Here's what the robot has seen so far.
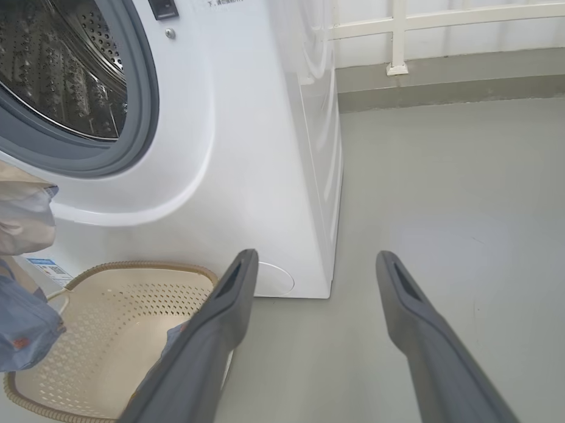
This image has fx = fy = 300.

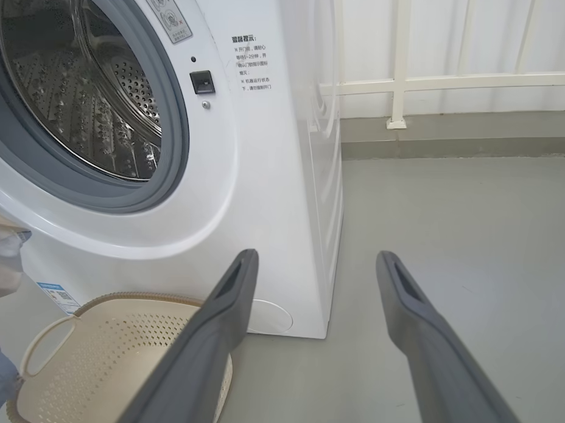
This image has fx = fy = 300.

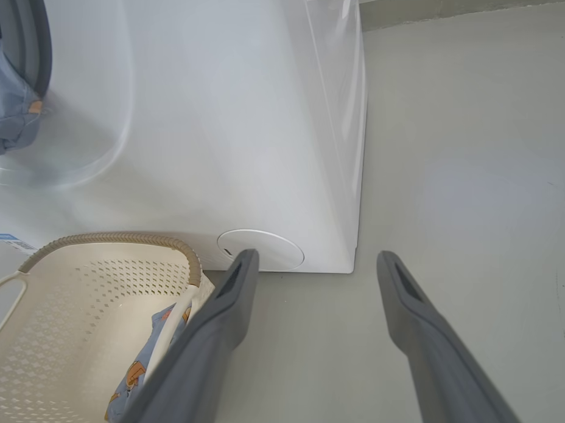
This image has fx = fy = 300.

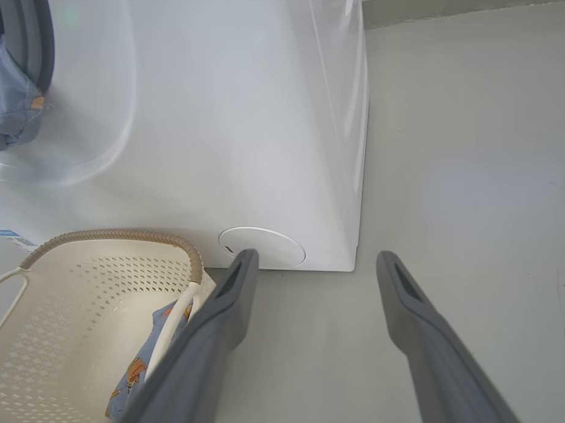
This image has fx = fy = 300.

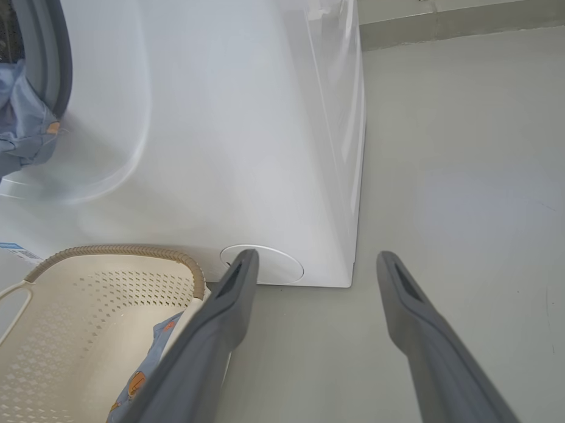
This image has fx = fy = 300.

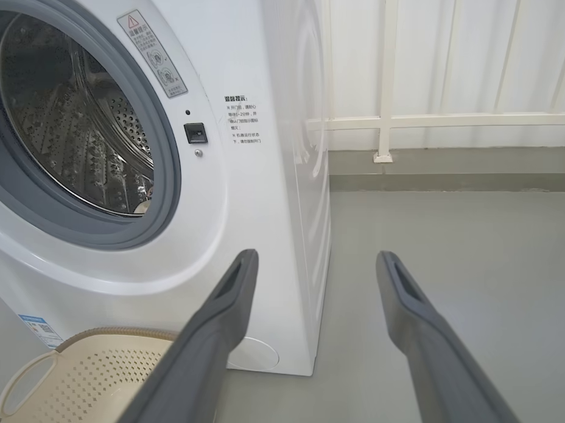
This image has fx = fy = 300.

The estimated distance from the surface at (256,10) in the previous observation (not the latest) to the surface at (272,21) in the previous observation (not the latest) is nine millimetres.
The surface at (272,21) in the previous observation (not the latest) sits one hundred fifty millimetres from the camera.
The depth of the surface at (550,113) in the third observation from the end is four hundred twenty-eight millimetres.
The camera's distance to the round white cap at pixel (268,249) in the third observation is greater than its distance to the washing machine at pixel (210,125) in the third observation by one hundred forty-six millimetres.
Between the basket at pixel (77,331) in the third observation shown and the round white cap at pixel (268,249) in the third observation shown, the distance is three hundred thirty-three millimetres.
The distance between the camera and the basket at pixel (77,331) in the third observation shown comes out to four hundred fifty-nine millimetres.
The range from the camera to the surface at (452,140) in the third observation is four hundred sixty-four millimetres.
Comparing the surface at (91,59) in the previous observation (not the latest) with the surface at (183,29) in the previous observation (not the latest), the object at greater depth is the surface at (91,59) in the previous observation (not the latest).
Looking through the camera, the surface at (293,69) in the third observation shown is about one hundred seventy millimetres away.
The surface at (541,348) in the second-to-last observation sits two hundred ninety-four millimetres from the camera.
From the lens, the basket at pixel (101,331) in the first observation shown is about five hundred forty-five millimetres away.
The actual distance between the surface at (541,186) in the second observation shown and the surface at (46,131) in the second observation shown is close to one thousand one hundred twenty-four millimetres.
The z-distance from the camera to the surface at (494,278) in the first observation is four hundred sixty-seven millimetres.
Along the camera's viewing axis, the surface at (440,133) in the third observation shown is four hundred eighty-one millimetres out.
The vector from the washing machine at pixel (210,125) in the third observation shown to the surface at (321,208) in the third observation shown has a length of one hundred twenty millimetres.
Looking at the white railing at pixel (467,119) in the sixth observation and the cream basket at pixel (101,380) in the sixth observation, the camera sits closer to the cream basket.
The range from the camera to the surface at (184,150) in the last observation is three hundred forty-one millimetres.
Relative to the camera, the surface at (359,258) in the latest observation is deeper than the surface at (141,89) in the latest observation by four hundred sixty-one millimetres.
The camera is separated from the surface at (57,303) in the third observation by four hundred thirty-seven millimetres.
